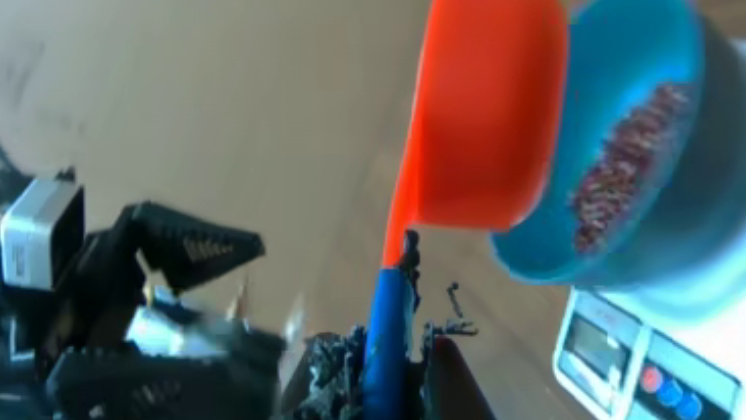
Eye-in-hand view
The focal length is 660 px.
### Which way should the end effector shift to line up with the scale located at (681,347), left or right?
right

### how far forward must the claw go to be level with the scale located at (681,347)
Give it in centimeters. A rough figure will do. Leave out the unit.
18

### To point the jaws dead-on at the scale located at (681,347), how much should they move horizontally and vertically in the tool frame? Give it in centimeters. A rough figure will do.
right 13, down 16

